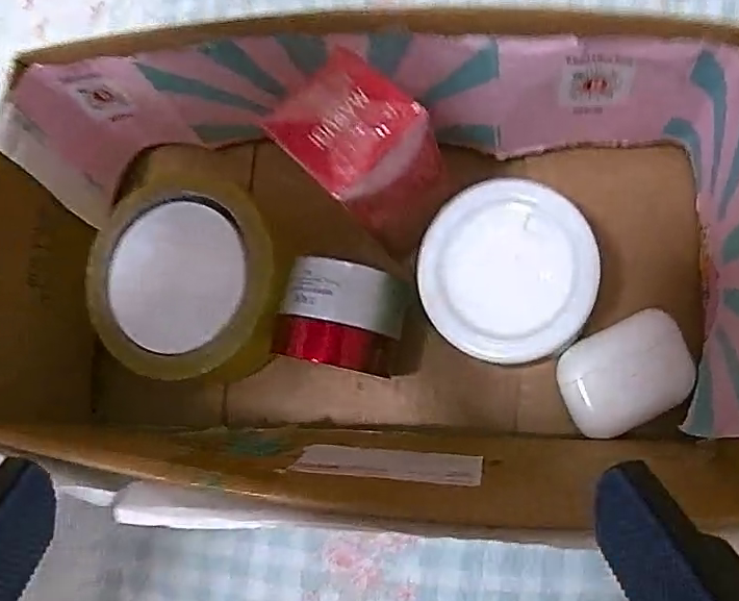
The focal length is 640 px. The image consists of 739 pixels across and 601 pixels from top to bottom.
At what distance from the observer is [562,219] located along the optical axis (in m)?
0.218

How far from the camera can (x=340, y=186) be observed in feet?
0.641

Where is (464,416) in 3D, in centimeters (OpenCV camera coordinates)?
(4.0, 4.9, 26.6)

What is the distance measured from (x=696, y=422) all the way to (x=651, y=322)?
0.045 m

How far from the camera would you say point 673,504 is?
8.8 cm

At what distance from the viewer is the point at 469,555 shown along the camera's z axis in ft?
0.831

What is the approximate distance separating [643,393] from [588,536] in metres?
0.090

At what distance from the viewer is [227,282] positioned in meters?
0.255

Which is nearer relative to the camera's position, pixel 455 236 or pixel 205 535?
pixel 455 236

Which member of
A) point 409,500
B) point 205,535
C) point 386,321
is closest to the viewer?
point 409,500

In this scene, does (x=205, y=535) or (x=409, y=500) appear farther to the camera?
(x=205, y=535)

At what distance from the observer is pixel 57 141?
0.869 feet

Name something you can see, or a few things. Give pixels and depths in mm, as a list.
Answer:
- tape roll [179, 292]: 258 mm
- tilted red carton [360, 146]: 195 mm
- open cardboard box [351, 457]: 219 mm
- silver lid [341, 318]: 240 mm
- white-lidded tub [507, 270]: 222 mm
- white earbud case [628, 375]: 237 mm

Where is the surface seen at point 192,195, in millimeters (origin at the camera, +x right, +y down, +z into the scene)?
(-76, -45, 267)

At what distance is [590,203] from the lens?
26.9 cm

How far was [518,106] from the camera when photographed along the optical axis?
23.9 centimetres

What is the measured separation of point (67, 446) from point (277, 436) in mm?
82

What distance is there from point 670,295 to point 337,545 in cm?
17.9
